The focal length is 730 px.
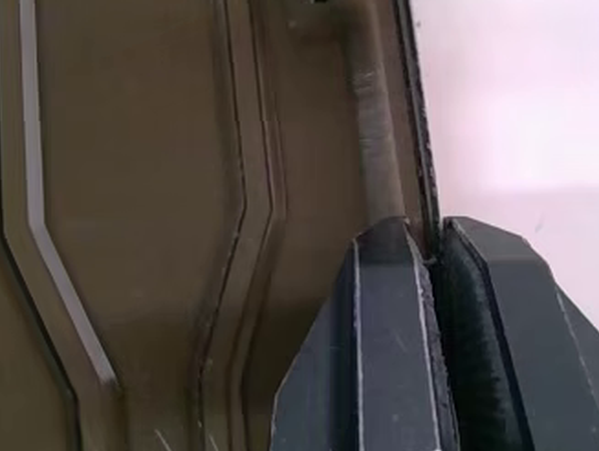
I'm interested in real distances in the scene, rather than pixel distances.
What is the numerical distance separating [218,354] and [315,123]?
0.036 m

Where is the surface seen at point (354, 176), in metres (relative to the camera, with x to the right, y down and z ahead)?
(0.008, -0.007, 0.106)

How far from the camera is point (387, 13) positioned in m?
0.105

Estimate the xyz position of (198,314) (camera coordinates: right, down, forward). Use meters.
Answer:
(-0.014, 0.012, 0.101)

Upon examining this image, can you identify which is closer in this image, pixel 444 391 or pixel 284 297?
pixel 444 391

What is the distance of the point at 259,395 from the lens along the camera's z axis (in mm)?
99

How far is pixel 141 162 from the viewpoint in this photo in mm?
105

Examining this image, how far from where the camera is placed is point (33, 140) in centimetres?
10.5

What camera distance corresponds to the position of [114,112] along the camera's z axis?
107 millimetres

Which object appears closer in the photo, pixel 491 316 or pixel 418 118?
pixel 491 316

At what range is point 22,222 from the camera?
102 millimetres

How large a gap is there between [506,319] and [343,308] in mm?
17

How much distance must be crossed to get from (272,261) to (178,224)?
0.014 metres

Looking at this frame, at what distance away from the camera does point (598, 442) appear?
0.059 meters

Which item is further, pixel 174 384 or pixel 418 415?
pixel 174 384

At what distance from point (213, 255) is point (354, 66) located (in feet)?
0.115

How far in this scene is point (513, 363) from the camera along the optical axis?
0.213 feet

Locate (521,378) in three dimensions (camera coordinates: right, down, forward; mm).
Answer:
(20, 14, 64)

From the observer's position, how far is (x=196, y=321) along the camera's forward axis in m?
0.100
